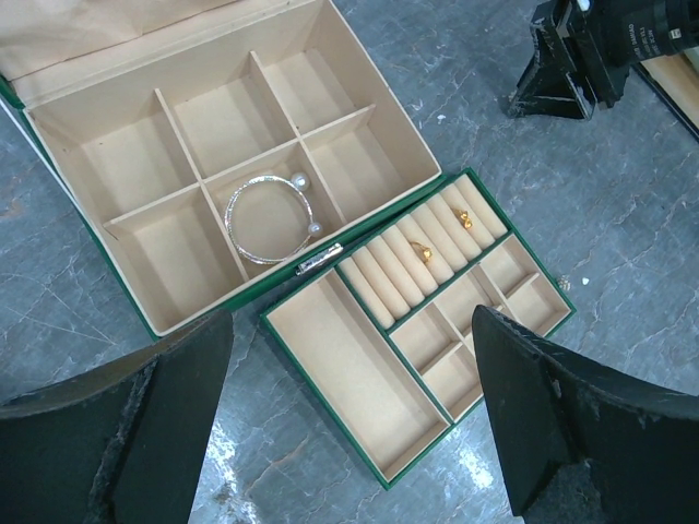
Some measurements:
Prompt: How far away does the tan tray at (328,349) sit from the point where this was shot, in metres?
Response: Approximately 0.329 metres.

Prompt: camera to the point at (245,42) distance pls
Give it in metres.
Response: Approximately 0.319 metres.

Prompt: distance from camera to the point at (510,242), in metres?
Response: Approximately 0.372 metres.

